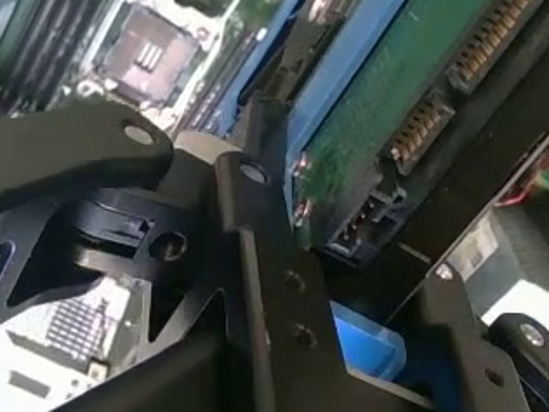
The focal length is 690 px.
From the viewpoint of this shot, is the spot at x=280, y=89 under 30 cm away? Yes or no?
yes
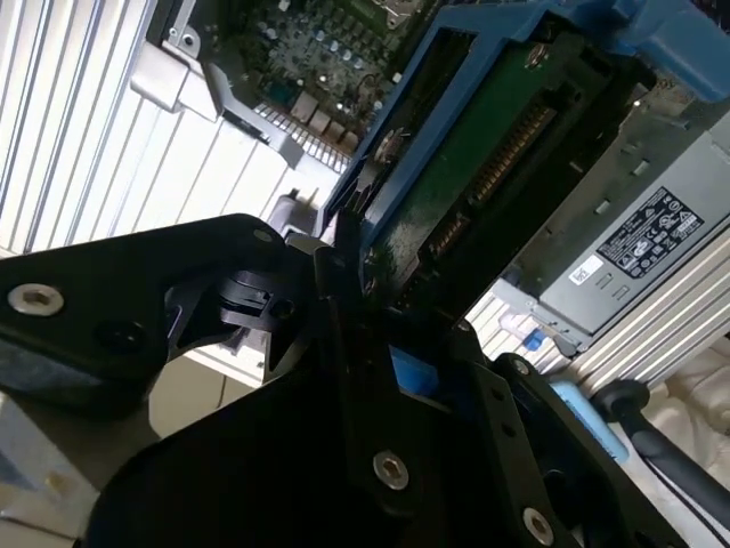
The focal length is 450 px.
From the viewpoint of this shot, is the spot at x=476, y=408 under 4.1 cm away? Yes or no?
no
